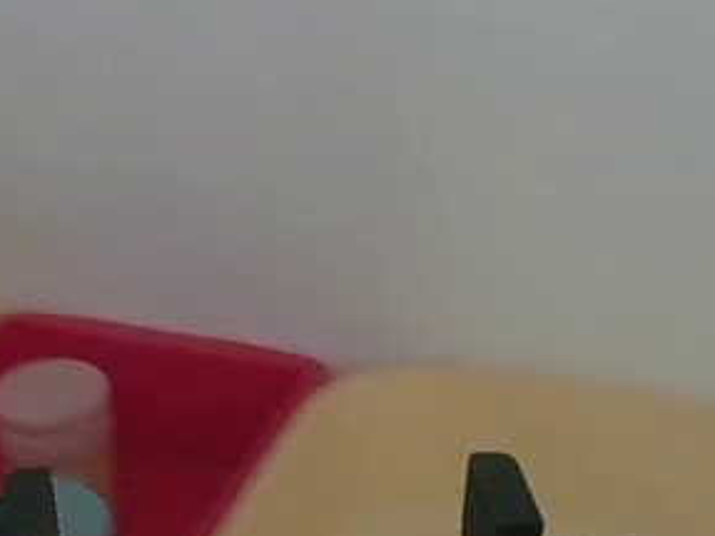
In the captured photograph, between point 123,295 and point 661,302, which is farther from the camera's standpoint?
point 123,295

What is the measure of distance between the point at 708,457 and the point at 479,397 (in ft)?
0.301

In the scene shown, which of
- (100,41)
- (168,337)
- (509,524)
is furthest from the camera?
(168,337)

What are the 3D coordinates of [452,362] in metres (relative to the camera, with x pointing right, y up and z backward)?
(0.041, -0.042, -0.446)

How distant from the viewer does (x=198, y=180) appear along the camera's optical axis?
445mm

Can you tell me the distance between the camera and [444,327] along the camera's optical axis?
441 mm

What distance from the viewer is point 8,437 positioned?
1.255 ft

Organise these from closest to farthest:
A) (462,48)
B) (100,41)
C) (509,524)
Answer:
(509,524), (462,48), (100,41)

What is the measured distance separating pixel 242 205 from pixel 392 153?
0.075 meters

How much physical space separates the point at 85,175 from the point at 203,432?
0.449 feet

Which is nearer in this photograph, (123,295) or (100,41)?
(100,41)

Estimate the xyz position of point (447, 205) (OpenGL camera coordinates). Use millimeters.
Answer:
(36, 26, -419)

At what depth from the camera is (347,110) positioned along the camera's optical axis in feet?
1.354

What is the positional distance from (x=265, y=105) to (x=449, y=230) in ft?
0.311

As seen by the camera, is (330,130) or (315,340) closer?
(330,130)

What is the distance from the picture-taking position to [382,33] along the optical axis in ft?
1.298

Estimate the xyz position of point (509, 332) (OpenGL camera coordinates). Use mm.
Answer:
(64, -28, -434)

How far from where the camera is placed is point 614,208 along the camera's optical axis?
39.9cm

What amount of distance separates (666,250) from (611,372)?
58mm

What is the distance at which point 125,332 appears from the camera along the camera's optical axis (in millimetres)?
472

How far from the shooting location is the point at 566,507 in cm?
43.3

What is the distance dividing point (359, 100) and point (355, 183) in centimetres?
3.6

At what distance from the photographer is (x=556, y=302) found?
42.2cm
